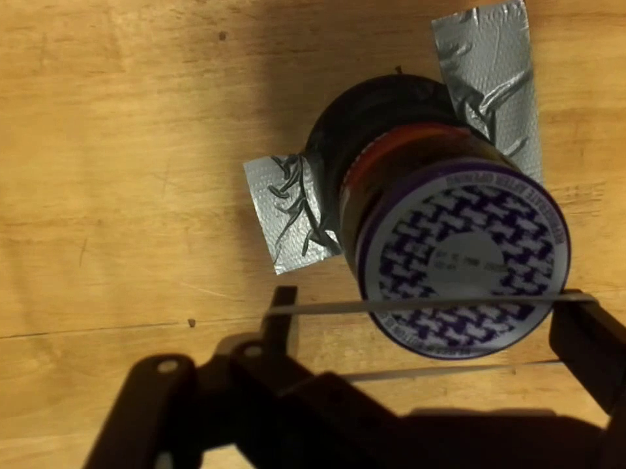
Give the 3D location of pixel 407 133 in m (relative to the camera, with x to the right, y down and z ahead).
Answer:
(0.035, -0.038, 0.177)

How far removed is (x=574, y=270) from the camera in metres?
0.30

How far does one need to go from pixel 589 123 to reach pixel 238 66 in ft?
0.65

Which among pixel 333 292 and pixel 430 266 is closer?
pixel 430 266

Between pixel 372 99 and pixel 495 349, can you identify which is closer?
pixel 495 349

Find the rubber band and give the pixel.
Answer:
(331, 307)

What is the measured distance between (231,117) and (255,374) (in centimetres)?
18.9

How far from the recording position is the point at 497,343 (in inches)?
6.11

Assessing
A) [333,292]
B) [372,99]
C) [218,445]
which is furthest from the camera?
[333,292]

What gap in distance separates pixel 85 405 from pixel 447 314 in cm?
28.9

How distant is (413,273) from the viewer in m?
0.15

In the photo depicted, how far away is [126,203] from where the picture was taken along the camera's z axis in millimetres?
285

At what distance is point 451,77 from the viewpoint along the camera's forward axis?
0.836ft

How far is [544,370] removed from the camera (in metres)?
0.33

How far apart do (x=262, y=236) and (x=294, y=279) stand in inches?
1.38

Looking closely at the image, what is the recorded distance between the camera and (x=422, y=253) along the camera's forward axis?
0.14 m

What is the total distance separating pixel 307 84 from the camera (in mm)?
259

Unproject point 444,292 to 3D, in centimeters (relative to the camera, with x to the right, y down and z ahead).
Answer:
(4.2, 1.9, 15.0)
